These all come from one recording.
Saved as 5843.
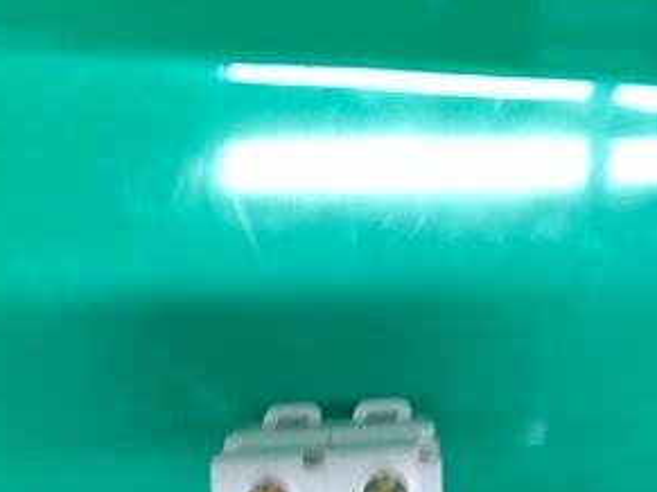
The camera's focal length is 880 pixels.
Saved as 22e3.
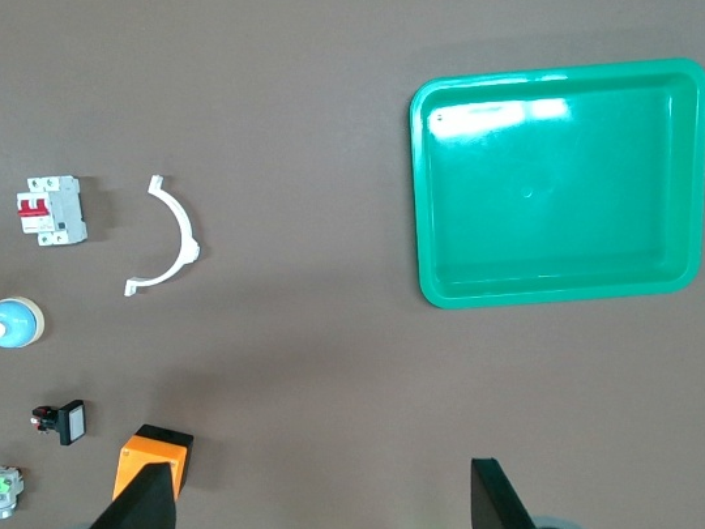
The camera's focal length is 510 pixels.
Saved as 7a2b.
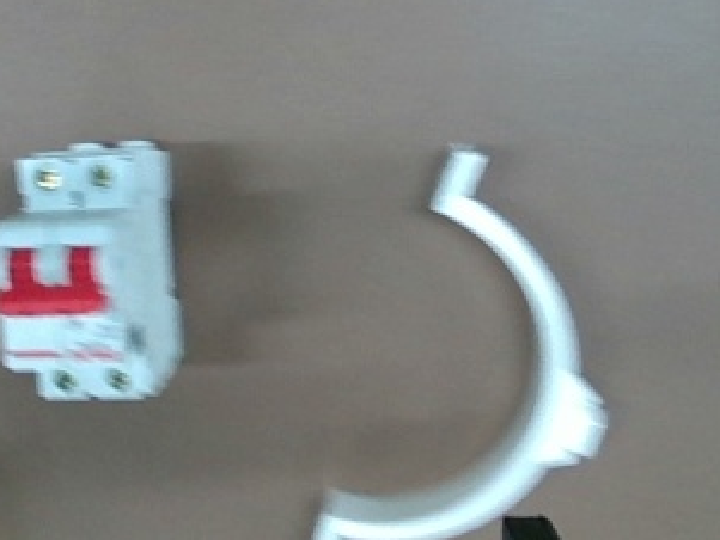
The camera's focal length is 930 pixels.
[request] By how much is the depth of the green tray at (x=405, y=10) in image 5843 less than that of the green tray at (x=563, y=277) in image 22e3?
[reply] 45.4 centimetres.
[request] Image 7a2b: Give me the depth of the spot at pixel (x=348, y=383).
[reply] About 32.6 centimetres.
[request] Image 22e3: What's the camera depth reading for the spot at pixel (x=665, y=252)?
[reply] About 61.1 centimetres.
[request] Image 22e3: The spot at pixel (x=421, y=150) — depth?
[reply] About 58.7 centimetres.
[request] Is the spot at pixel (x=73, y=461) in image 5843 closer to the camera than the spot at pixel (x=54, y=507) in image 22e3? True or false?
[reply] True.
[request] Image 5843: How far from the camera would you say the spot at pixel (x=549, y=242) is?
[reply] About 17.2 centimetres.
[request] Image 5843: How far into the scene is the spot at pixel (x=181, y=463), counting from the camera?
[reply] About 17.6 centimetres.
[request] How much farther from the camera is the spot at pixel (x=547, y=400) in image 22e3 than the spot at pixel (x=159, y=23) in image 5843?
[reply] 47.6 centimetres.
